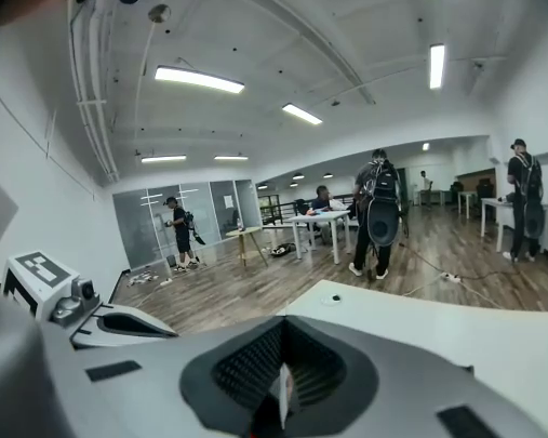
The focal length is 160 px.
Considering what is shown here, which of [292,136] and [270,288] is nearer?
[270,288]

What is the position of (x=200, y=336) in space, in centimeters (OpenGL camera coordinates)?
(-3.6, -5.5, -6.4)

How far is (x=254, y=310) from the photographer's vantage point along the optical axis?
61.18 inches

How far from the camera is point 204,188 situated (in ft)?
17.476

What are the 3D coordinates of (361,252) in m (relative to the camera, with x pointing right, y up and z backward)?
(1.063, -0.396, -1.791)

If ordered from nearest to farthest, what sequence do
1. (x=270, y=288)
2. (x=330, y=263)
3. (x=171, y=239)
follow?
(x=270, y=288)
(x=330, y=263)
(x=171, y=239)

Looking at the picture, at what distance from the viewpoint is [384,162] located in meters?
1.479

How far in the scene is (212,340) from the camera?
0.204 feet

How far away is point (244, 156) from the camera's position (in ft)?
19.099

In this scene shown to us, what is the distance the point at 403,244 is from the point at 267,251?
2701mm

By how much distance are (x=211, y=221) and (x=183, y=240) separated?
7.534 ft

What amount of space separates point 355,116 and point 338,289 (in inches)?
185.50

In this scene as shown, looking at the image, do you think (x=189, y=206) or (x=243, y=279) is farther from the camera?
(x=189, y=206)

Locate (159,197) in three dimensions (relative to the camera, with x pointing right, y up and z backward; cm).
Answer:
(-345.2, 70.3, -445.2)

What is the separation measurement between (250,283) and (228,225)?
12.139 ft

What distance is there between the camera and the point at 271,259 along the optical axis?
3.069 metres

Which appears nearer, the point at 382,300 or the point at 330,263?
the point at 382,300

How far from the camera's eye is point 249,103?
3358 millimetres

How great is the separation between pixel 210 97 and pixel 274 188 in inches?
139.18

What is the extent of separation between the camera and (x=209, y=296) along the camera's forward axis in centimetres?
199.3

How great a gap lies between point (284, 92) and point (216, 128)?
208.6 cm

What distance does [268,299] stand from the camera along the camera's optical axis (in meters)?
1.746

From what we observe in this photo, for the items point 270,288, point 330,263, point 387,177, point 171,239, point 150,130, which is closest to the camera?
point 387,177
